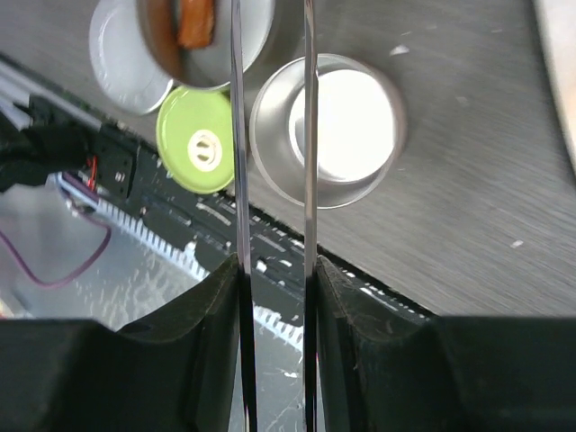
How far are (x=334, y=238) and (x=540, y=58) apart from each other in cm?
21.6

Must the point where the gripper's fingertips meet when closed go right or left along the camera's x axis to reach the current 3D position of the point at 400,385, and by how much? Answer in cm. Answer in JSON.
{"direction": "right", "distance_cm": 1.9}

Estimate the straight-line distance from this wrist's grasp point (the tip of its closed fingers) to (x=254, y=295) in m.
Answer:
0.285

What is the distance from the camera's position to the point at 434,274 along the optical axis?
0.324 meters

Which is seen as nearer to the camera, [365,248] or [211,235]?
[365,248]

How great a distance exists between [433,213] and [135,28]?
352mm

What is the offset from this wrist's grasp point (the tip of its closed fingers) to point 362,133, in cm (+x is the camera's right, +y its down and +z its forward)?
(7.1, -9.3, 15.8)

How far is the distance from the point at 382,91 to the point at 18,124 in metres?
0.524

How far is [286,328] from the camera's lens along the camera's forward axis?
0.417m

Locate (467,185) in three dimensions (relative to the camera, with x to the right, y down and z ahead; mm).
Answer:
(152, -28, 289)

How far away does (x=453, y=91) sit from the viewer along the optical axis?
273mm

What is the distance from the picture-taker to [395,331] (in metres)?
0.069

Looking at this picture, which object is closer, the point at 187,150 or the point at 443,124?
the point at 443,124

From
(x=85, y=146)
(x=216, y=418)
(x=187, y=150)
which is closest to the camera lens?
(x=216, y=418)

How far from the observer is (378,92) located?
0.293 meters

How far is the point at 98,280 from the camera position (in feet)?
1.824

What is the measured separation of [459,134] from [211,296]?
0.260 metres

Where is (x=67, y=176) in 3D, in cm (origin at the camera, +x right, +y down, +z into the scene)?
(-31.8, -6.4, 51.6)

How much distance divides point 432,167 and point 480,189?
4.1 cm

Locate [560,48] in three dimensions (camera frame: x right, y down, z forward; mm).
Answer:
(179, -111, 227)

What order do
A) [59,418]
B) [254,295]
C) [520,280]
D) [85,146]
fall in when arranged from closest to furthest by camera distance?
[59,418] → [520,280] → [254,295] → [85,146]

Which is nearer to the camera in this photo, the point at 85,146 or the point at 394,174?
the point at 394,174

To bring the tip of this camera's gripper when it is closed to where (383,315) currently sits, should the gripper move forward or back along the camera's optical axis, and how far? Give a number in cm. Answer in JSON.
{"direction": "back", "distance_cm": 6.7}

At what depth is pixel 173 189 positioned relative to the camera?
16.97 inches

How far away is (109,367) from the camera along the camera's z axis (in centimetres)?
4.3

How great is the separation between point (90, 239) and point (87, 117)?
0.602ft

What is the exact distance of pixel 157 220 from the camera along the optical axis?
45.5 cm
